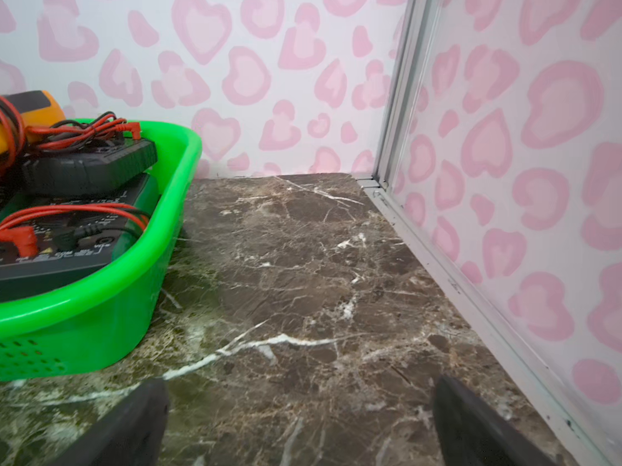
point (512, 299) distance to camera:
0.33 metres
line length point (12, 315) to point (451, 372):
0.27 metres
depth of point (131, 294):
0.17 metres
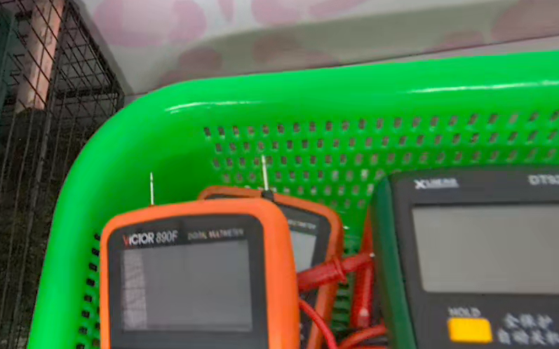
point (34, 339) distance to camera:
0.18 metres
line length point (344, 87) to point (146, 328):
0.13 metres
depth of point (4, 69):
0.25 metres
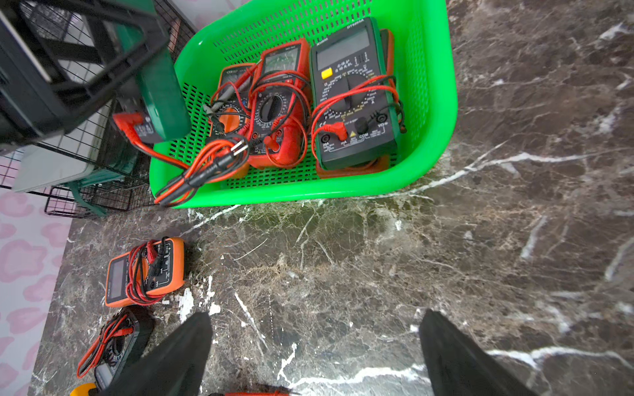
point (114, 19) distance to camera:
0.14 metres
line length point (330, 357) to point (468, 111):
0.31 metres
depth of point (330, 357):
0.25 metres
